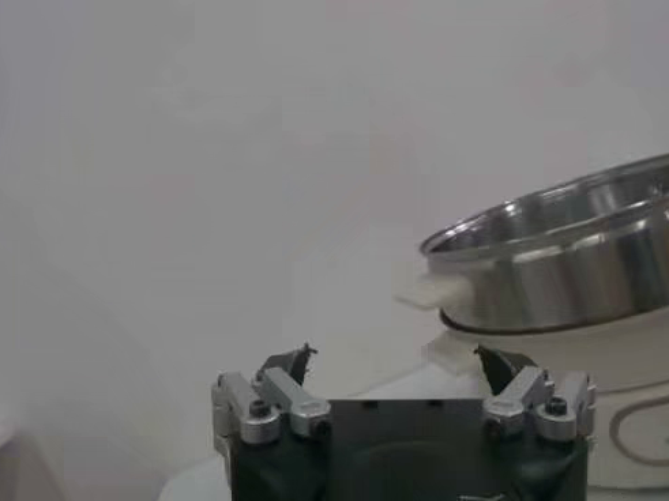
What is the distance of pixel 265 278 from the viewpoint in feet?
2.252

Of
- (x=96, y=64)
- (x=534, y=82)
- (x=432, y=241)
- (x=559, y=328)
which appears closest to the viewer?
(x=559, y=328)

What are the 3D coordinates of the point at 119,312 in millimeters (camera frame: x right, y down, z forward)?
(-307, 89, 666)

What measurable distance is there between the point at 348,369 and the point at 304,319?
11.0 centimetres

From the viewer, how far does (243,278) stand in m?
0.682

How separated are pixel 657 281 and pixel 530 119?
0.514 m

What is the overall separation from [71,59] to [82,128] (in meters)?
0.088

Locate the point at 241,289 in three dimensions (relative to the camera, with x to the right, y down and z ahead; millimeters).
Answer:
(-137, 58, 684)

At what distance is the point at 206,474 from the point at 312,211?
0.408m

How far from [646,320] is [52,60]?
71.8cm

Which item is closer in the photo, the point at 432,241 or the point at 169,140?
the point at 432,241

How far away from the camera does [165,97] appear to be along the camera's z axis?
2.072 feet

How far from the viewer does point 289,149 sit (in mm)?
665

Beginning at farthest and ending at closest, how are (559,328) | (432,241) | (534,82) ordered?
(534,82) > (432,241) > (559,328)

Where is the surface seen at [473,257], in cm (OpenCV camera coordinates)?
(10.4, 0.6, 32.8)

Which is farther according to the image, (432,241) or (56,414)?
(56,414)

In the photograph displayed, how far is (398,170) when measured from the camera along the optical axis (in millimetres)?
692

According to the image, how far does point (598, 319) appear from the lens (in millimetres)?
282

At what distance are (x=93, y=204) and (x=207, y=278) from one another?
181 millimetres

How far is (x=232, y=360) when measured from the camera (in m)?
0.698

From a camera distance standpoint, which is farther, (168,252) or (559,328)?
(168,252)

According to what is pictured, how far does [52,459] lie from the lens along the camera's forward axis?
688mm

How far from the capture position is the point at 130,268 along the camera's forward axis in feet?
2.163
